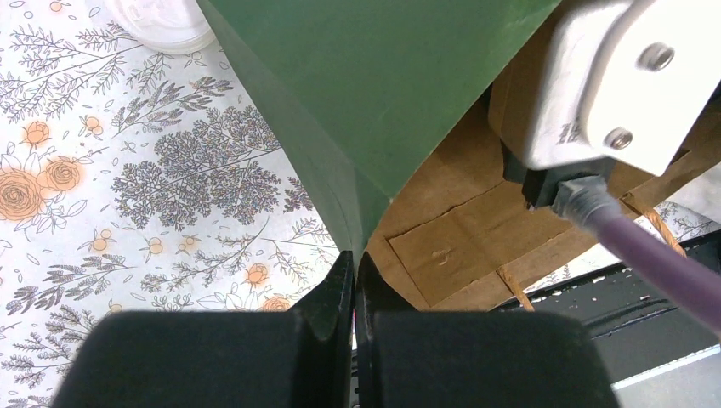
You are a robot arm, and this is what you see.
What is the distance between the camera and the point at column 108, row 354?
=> ~3.2 cm
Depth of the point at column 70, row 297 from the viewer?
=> ~32.3 cm
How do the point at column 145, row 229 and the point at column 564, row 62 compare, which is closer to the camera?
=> The point at column 564, row 62
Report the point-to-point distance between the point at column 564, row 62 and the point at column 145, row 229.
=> ~34.8 cm
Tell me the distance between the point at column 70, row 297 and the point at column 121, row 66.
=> ~21.0 cm
